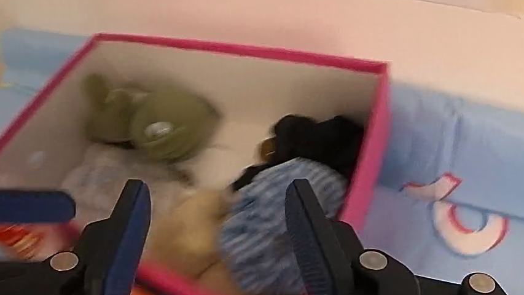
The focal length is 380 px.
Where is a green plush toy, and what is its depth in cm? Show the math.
Position in the image: (170, 124)
Endpoints: (141, 152), (153, 90)
Apparent size = √((153 − 141)² + (152 − 90)²) = 63 px
True size ≈ 5.4 cm
Depth = focal length × true size / apparent size = 380 × 5.4 / 63 = 32.6 cm
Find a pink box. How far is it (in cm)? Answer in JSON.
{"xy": [255, 85], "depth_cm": 30.7}
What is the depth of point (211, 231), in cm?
22.5
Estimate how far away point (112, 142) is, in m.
0.36
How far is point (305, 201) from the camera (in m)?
0.10
